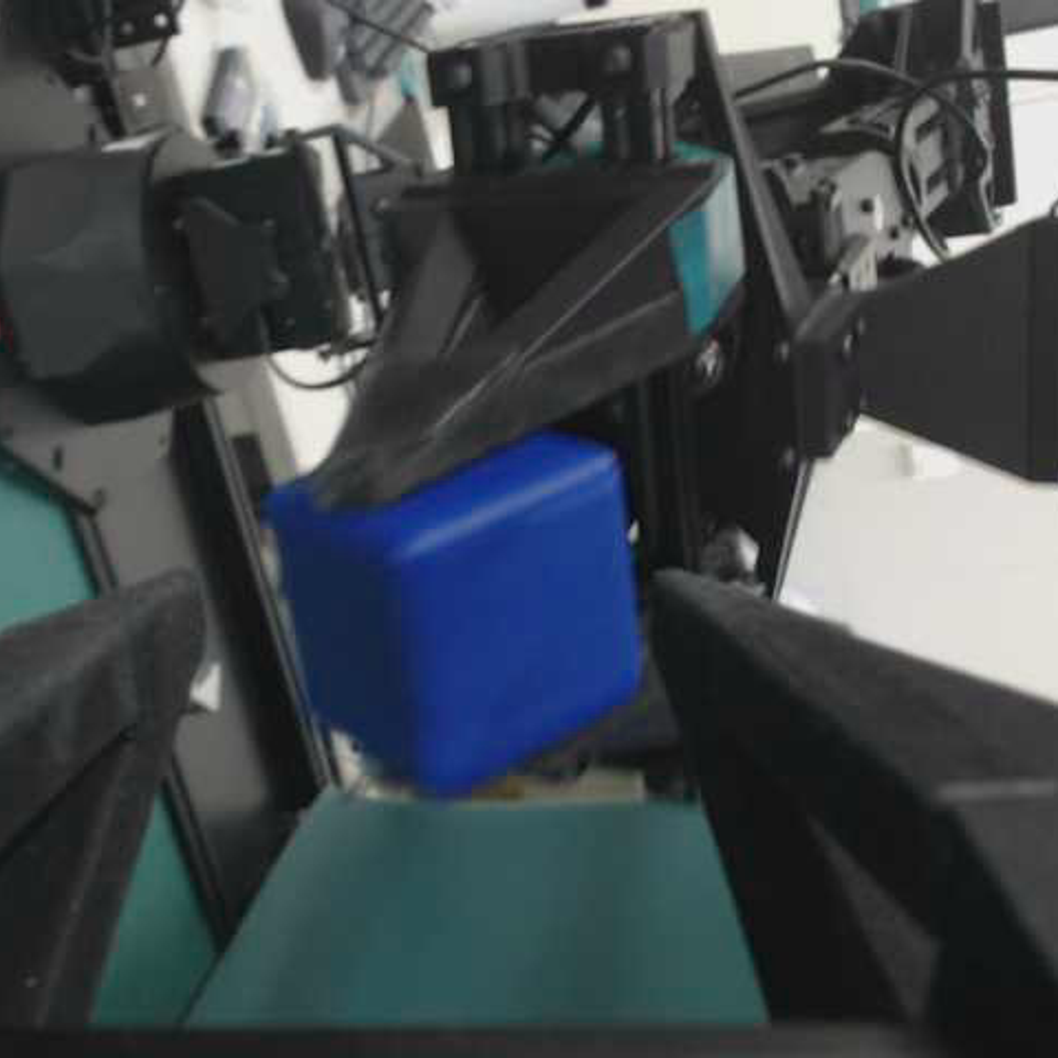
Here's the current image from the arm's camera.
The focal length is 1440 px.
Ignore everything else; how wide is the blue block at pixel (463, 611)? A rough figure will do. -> 50 millimetres.
